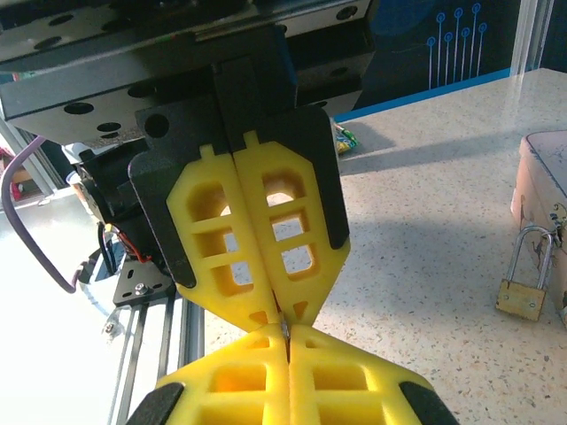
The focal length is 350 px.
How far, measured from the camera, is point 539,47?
2.300ft

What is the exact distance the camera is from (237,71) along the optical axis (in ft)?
0.274

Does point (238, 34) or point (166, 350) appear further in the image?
point (166, 350)

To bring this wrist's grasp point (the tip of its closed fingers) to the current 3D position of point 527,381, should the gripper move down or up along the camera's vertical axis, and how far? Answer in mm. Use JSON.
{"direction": "down", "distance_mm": 80}

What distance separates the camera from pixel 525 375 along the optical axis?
0.793 feet

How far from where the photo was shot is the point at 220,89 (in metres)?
0.084

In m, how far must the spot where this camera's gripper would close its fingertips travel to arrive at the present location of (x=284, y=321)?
0.011

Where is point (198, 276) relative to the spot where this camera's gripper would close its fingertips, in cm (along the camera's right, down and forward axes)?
(-2.6, -1.8, 0.3)

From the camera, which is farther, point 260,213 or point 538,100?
point 538,100

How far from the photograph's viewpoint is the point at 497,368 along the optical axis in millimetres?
250

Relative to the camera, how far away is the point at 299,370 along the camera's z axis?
2.66 inches

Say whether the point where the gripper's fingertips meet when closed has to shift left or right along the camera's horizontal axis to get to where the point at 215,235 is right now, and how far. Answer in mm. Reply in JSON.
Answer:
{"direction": "left", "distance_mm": 21}

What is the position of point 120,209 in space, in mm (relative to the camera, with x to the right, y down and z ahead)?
(-174, -7, 366)

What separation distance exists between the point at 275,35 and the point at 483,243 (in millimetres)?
343

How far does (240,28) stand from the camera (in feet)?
0.270

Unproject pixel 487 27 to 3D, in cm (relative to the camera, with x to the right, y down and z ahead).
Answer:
(41.4, -38.6, 70.0)

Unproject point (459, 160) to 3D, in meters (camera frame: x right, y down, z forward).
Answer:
(0.245, -0.078, 0.483)

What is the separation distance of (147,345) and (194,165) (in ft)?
0.990

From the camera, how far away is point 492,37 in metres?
0.715

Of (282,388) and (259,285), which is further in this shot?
(259,285)

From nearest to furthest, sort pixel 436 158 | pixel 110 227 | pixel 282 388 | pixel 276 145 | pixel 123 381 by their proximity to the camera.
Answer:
pixel 282 388 < pixel 276 145 < pixel 123 381 < pixel 110 227 < pixel 436 158

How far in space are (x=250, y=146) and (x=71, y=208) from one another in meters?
0.661

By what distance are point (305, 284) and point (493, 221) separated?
0.349 metres

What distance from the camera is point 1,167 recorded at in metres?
0.673

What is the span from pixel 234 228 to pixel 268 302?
2.4 centimetres

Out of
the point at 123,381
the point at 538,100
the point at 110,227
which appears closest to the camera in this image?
the point at 123,381
